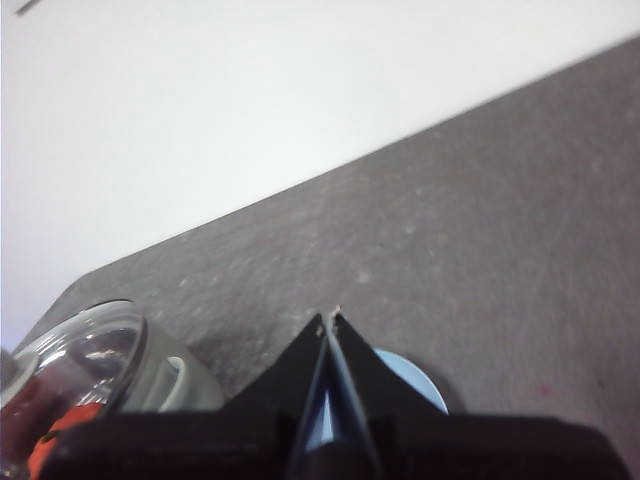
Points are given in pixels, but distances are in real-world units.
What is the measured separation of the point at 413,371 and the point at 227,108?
58.8 centimetres

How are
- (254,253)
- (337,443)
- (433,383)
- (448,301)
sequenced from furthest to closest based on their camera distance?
(254,253), (448,301), (433,383), (337,443)

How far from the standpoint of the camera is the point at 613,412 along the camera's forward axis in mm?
293

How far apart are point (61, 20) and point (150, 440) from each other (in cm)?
87.0

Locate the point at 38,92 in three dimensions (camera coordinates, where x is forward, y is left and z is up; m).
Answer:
(0.802, 0.514, 0.260)

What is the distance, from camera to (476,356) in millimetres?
375

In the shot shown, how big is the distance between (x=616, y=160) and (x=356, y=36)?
408 millimetres

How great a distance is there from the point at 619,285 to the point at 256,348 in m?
0.367

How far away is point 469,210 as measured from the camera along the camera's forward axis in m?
0.529

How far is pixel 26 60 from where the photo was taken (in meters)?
0.769

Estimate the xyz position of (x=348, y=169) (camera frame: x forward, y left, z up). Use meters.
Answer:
(0.790, -0.036, 0.122)

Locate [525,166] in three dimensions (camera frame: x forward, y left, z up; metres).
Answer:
(0.541, -0.236, 0.086)

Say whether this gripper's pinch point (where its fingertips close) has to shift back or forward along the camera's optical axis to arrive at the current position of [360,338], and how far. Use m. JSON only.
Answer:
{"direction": "back", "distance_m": 0.021}

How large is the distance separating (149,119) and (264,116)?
0.694ft

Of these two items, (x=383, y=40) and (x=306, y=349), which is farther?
(x=383, y=40)

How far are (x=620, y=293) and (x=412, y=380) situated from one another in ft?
0.577

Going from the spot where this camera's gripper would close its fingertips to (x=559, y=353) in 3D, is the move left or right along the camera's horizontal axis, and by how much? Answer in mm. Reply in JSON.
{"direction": "right", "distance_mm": 174}

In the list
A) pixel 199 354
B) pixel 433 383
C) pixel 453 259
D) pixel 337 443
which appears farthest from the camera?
pixel 199 354

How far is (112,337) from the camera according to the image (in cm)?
46.7

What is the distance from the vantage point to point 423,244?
0.522 meters

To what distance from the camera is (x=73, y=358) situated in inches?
18.72

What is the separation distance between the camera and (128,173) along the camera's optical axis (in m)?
0.887

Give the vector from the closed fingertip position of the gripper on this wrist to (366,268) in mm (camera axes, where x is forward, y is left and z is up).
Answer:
(407, -46, -10)

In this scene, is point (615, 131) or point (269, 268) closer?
point (615, 131)

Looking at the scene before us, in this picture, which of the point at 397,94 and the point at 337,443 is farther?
the point at 397,94

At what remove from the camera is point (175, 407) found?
0.327 m

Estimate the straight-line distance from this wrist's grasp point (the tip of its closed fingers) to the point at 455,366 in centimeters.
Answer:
27.8
